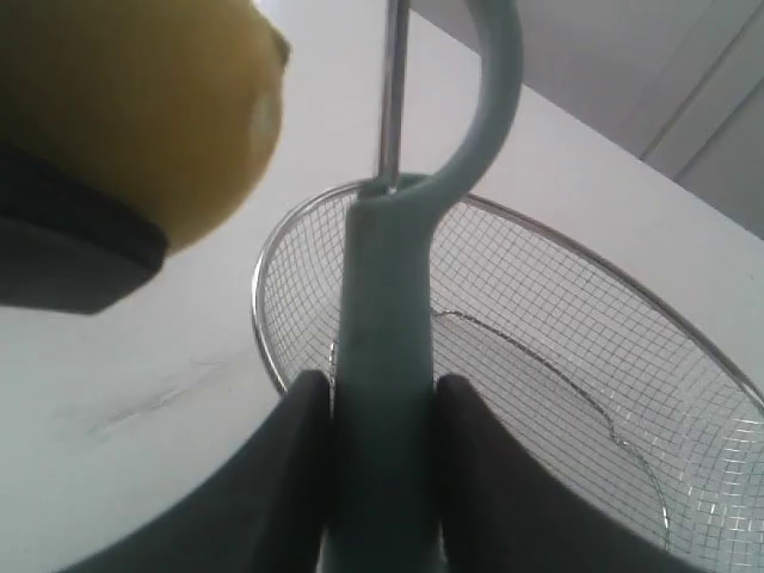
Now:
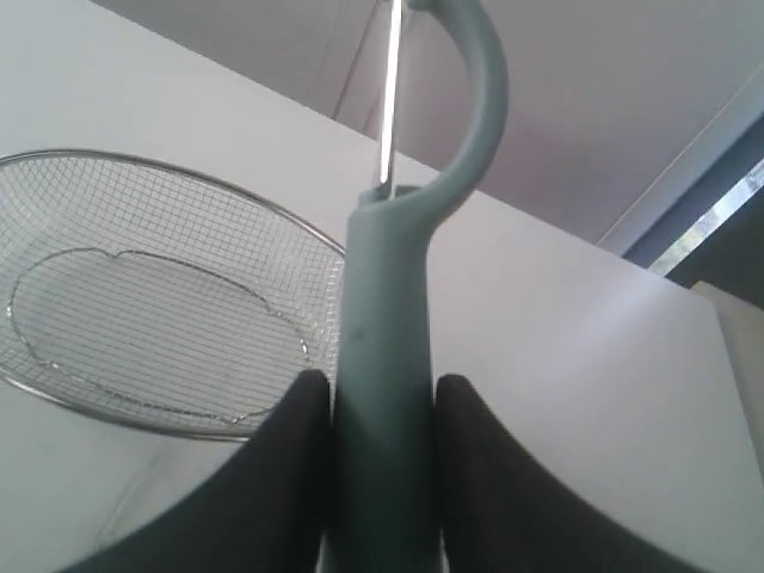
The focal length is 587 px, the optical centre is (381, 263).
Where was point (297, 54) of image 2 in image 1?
[608, 110]
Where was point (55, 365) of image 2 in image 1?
hidden
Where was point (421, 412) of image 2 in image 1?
on the gripper
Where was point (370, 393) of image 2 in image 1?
moved
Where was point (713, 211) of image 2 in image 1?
out of view
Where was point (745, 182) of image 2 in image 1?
out of view
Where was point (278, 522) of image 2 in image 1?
on the gripper
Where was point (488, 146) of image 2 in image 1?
moved
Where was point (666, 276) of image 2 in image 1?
out of view
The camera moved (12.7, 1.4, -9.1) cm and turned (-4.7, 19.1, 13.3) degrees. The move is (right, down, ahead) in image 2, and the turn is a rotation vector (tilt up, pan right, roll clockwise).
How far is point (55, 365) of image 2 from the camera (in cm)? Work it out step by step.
In image 1: hidden, so can't triangulate
Depth ≈ 39.4 cm
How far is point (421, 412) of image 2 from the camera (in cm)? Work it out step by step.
In image 1: it moves with the camera, so can't triangulate
Depth ≈ 10.5 cm
